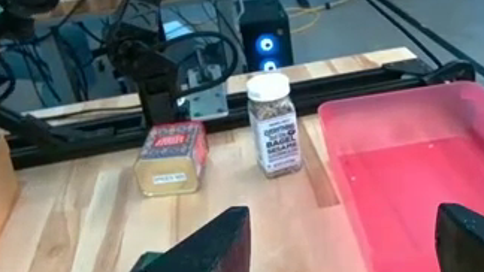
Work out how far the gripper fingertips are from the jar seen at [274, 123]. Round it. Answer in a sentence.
From the fingertips, the distance to the jar seen at [274, 123] comes to 42 centimeters.
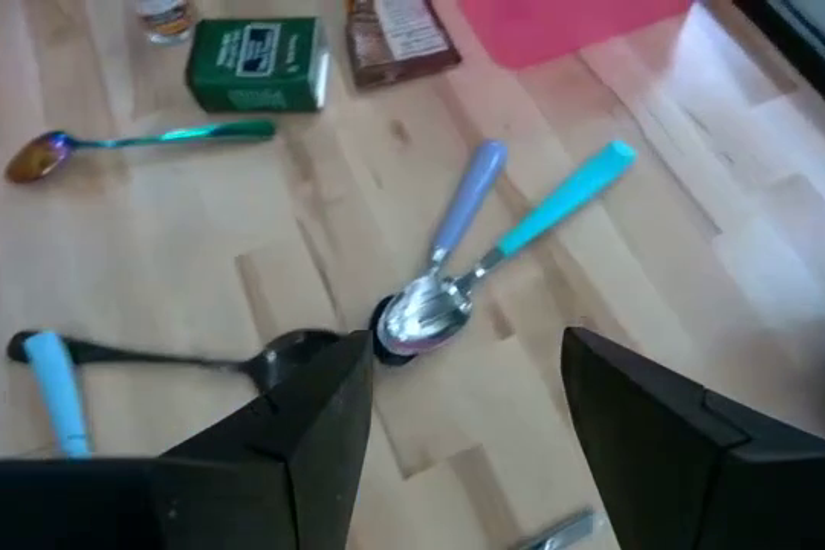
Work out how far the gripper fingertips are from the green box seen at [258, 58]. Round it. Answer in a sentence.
From the fingertips, the distance to the green box seen at [258, 58] comes to 29 centimeters.
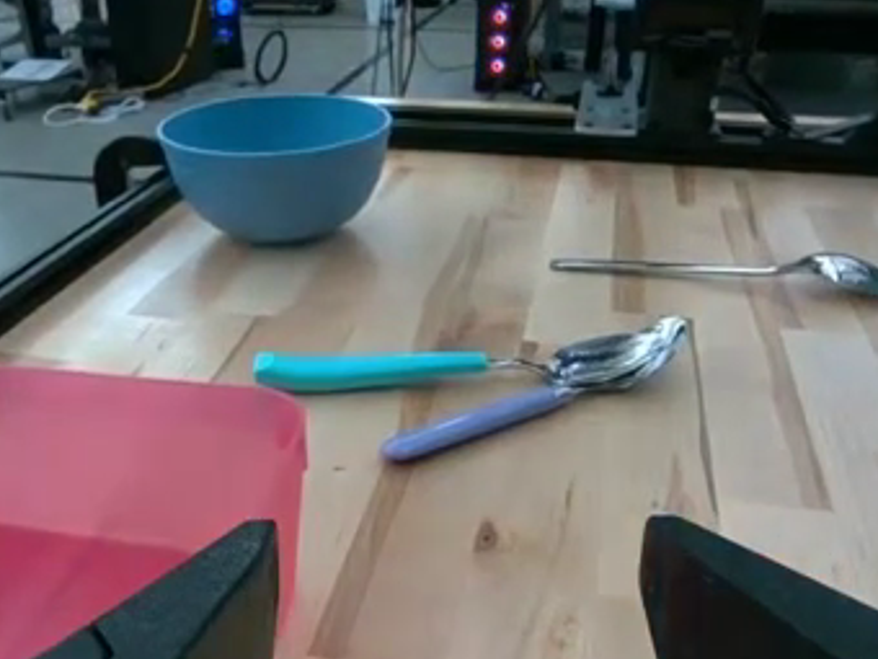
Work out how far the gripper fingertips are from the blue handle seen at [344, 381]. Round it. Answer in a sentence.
From the fingertips, the distance to the blue handle seen at [344, 381] comes to 29 centimeters.
